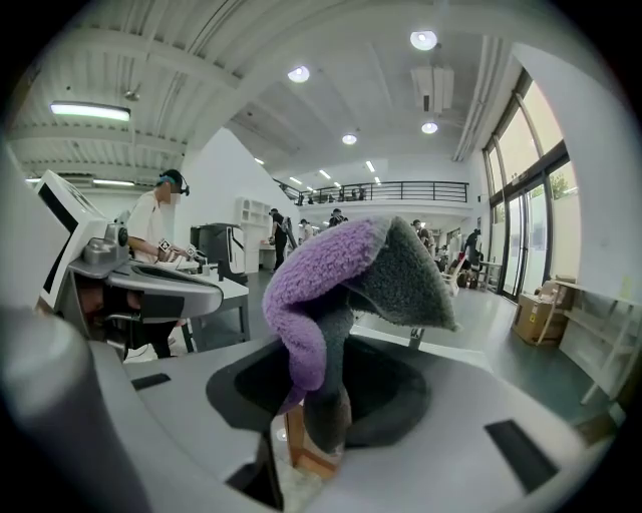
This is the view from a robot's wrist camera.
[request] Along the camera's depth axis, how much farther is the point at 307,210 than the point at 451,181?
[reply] Approx. 2.63 meters
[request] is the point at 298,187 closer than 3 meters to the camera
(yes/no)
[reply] No
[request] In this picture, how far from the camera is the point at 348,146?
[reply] Approx. 4.85 meters
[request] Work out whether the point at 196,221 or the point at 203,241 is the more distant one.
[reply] The point at 196,221
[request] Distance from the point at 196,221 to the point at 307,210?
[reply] Approx. 4.79 meters
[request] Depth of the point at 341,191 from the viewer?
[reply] Approx. 6.02 meters
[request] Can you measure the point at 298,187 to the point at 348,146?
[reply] Approx. 2.76 meters
